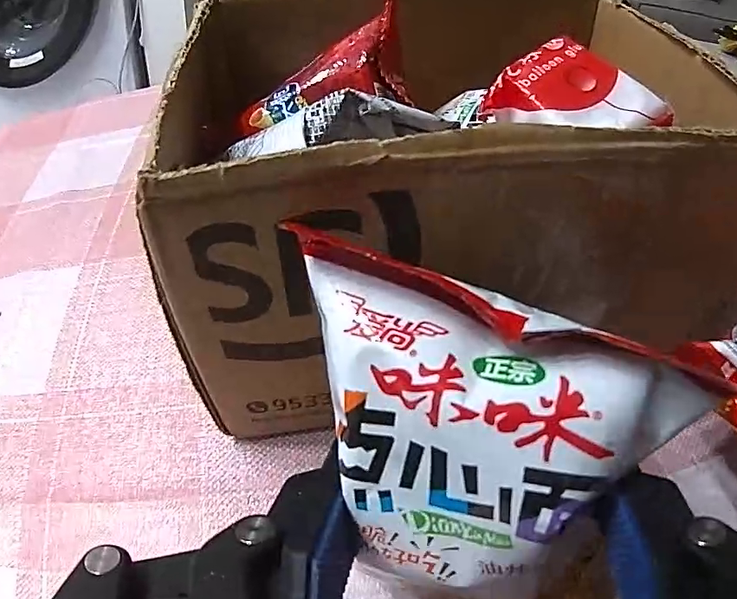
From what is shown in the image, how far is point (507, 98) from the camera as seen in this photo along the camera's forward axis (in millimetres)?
182

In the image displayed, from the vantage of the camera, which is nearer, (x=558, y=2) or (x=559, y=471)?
(x=559, y=471)

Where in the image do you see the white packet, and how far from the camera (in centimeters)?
[480,424], 8.0 centimeters

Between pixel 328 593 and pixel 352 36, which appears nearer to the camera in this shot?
pixel 328 593

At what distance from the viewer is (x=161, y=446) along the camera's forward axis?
19.9 centimetres

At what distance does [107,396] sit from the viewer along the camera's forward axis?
0.22m

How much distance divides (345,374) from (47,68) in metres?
1.74

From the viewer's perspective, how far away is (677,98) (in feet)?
0.67

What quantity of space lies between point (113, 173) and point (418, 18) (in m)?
0.24

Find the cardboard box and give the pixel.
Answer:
(584, 233)

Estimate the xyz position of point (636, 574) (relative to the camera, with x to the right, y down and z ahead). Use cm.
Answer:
(3.7, 4.2, 6.4)

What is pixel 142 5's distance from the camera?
1.37 m

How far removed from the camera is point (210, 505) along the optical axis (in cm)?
18.1

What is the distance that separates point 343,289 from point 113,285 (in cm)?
22.2

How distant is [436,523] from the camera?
8.3 cm

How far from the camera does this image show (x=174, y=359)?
0.755ft

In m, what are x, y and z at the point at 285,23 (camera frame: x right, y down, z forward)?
(-0.045, -0.130, 0.230)

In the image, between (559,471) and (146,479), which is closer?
(559,471)

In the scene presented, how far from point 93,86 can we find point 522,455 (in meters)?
1.79
